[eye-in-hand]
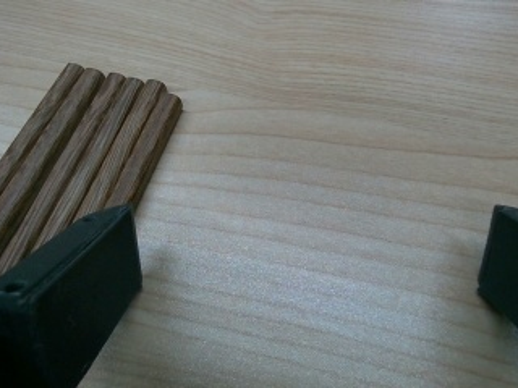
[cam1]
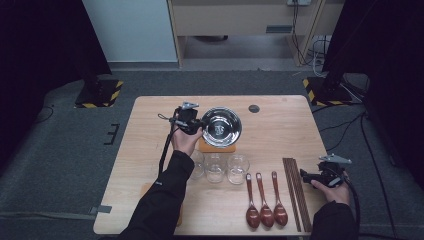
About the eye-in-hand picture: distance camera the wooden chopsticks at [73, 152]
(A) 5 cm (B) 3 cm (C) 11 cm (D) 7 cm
C
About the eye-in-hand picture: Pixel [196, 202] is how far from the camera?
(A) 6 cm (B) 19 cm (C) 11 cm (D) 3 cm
C
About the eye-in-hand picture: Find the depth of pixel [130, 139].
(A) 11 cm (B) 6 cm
A
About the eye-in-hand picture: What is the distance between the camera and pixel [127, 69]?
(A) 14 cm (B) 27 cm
A
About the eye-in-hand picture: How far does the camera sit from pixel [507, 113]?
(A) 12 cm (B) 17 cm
A
